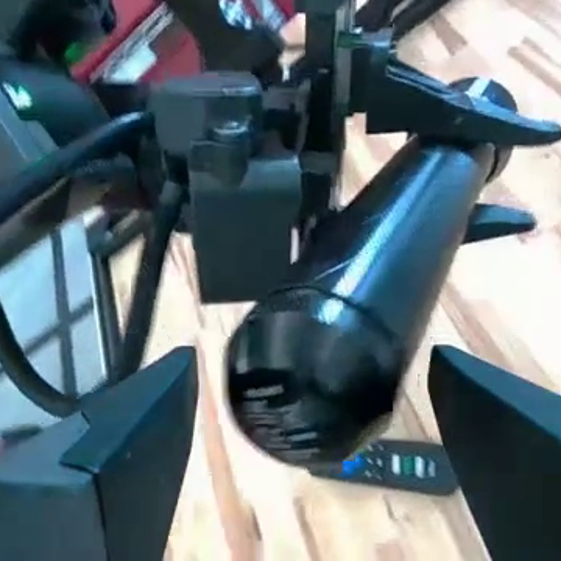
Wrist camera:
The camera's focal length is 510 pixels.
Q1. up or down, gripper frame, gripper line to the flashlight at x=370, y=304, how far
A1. 15 mm up

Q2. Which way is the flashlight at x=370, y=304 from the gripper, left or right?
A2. Right

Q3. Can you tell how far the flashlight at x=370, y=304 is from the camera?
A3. 107 mm

